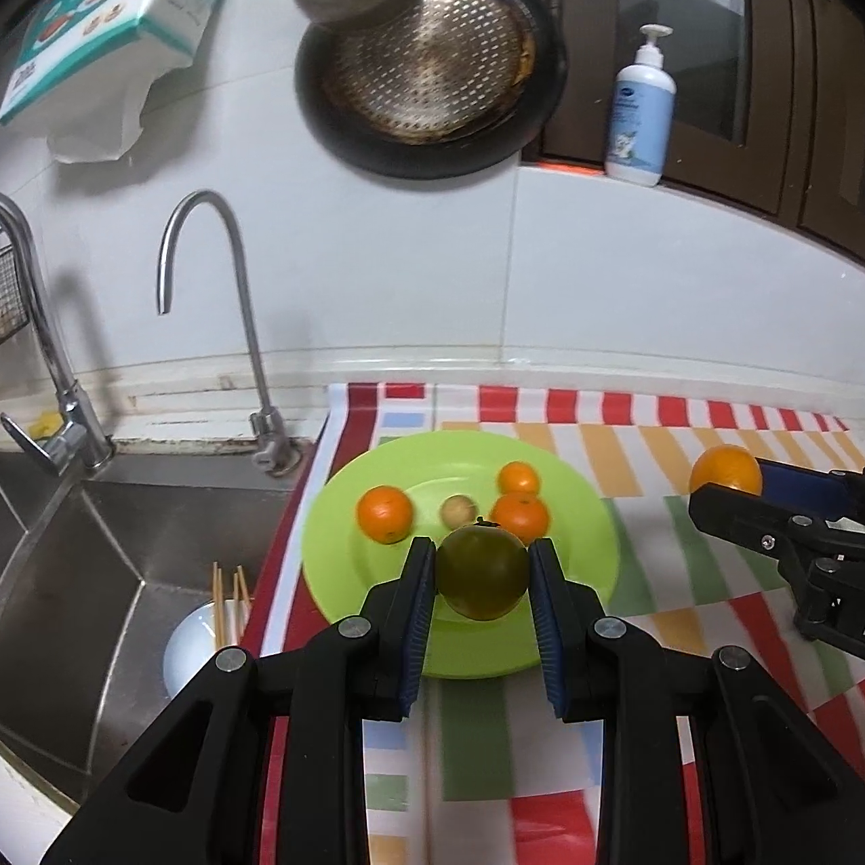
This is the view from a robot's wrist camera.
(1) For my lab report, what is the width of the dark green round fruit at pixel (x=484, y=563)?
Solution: 0.026m
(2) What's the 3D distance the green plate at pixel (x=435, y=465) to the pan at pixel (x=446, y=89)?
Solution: 0.310m
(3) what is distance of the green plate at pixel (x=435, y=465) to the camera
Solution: 0.346m
